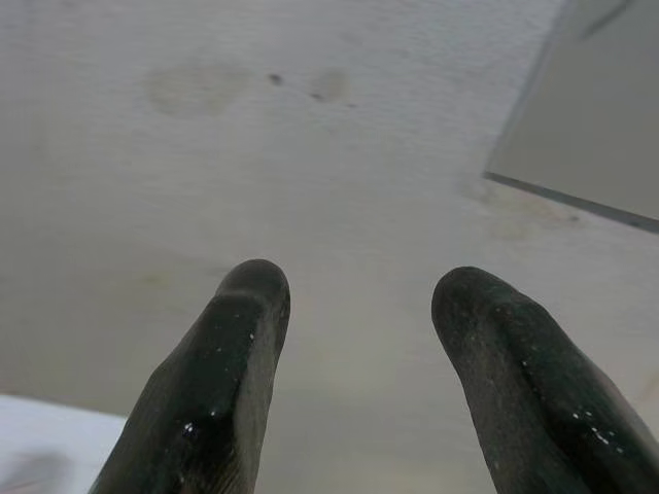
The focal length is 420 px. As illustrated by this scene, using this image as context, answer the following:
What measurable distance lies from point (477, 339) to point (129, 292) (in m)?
0.413

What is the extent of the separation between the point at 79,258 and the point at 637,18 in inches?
19.57

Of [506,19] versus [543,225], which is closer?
[506,19]

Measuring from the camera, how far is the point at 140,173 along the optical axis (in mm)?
359

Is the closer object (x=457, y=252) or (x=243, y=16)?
(x=243, y=16)

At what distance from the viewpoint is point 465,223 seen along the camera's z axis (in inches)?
14.46

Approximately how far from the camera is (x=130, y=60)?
31.6cm

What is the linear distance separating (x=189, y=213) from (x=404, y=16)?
0.236 meters

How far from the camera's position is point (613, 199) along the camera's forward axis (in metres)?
0.349

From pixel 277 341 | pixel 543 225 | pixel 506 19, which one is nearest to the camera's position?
pixel 277 341

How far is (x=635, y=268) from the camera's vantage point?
38.3 centimetres

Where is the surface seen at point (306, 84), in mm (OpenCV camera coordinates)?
(-23, -123, 319)

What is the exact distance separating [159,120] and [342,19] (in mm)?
164

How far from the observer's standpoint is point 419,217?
0.366 m

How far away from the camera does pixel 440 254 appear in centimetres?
38.2

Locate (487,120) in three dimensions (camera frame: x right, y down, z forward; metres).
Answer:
(0.117, -0.097, 0.325)

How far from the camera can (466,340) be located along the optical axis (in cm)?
8.8

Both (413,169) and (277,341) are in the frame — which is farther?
(413,169)

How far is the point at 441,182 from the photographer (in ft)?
1.150

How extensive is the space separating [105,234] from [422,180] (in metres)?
0.293

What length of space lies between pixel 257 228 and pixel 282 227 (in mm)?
23

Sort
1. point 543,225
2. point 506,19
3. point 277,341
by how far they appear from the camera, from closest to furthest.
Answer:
1. point 277,341
2. point 506,19
3. point 543,225

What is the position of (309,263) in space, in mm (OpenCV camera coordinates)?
(-25, 16, 393)
